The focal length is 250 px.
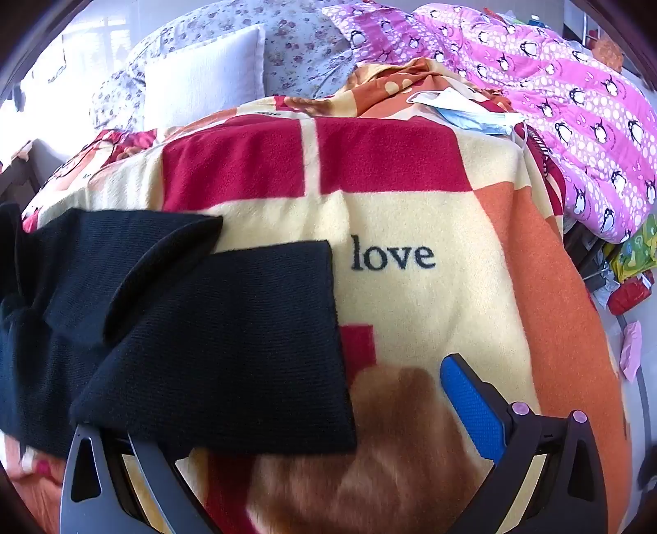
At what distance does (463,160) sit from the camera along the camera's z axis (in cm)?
18.7

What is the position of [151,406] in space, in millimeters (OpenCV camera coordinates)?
(-69, 47, 69)

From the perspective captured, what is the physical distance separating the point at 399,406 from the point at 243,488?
89mm

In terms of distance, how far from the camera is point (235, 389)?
0.09 meters

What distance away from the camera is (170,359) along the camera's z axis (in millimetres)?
89

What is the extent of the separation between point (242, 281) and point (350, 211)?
0.09m

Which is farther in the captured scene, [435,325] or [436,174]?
[436,174]

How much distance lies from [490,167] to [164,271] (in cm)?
26.7

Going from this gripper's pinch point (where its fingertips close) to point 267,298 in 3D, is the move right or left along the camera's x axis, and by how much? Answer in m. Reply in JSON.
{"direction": "left", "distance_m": 0.035}

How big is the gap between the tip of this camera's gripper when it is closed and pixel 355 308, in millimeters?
26

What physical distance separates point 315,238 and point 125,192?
195 millimetres

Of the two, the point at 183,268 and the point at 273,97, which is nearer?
the point at 183,268

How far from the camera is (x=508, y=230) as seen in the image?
0.511ft

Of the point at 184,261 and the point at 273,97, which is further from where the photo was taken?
the point at 273,97

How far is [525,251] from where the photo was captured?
146 mm

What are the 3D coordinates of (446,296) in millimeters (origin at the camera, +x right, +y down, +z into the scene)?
(67, 9, 139)

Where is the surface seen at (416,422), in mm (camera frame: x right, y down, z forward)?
(40, 68, 104)

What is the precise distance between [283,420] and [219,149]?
20.1cm

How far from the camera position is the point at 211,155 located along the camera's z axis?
0.570ft

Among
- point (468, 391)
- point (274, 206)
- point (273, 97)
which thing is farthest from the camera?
point (273, 97)

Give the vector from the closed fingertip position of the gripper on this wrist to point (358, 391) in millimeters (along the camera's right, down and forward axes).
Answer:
(11, 16, -16)

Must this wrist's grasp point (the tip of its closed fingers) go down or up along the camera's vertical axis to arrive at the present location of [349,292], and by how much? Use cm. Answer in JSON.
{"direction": "up", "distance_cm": 3.0}

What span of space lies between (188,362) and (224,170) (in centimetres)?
15.1

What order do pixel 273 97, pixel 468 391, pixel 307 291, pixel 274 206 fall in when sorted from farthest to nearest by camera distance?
1. pixel 273 97
2. pixel 274 206
3. pixel 307 291
4. pixel 468 391

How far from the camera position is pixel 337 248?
15.9 cm

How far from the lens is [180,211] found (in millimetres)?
172

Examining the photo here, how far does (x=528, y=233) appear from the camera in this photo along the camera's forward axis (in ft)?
0.50
